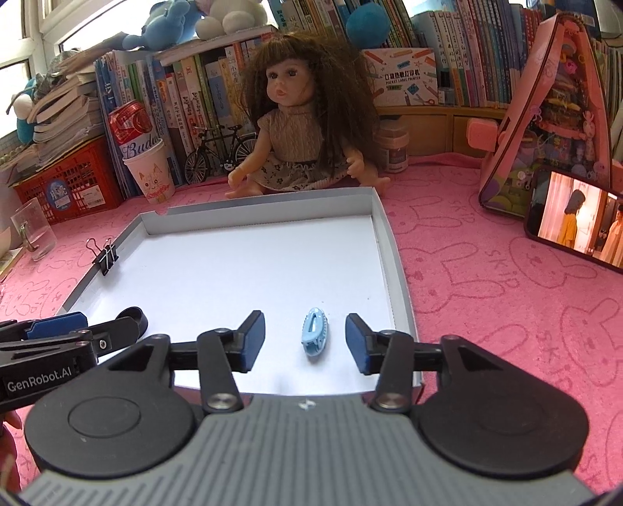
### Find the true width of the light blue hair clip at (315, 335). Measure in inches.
0.7 in.

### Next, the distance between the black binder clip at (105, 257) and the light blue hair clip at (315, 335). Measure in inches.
9.8 in.

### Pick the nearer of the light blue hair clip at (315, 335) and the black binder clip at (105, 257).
The light blue hair clip.

